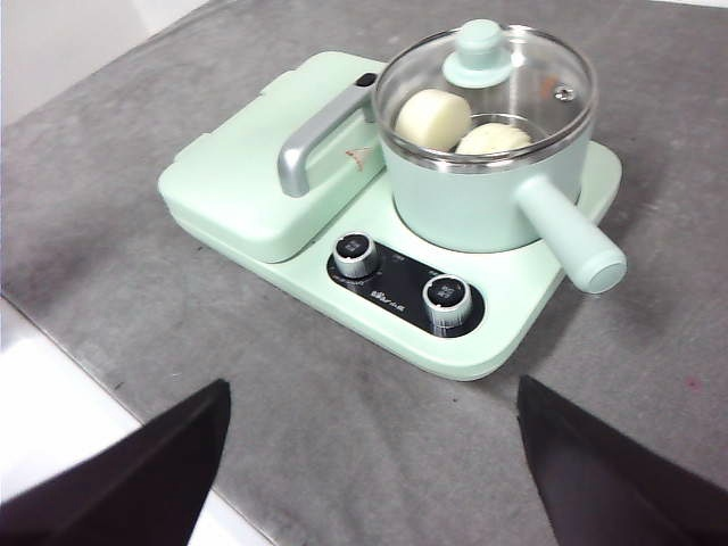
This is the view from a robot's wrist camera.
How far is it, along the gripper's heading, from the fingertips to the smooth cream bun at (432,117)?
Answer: Looks like 31 centimeters.
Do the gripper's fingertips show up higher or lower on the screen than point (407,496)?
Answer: The gripper's fingertips are higher in the frame.
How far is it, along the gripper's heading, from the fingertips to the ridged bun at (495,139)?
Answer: Looks like 28 centimeters.
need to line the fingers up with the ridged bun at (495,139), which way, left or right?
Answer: I'd say right.
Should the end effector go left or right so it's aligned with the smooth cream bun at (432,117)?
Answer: It's right for the smooth cream bun at (432,117).
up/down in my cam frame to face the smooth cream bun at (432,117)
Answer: Looks like up.
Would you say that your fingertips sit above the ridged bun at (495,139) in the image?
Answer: No.
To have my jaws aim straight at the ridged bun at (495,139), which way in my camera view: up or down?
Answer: Up, in the camera frame.
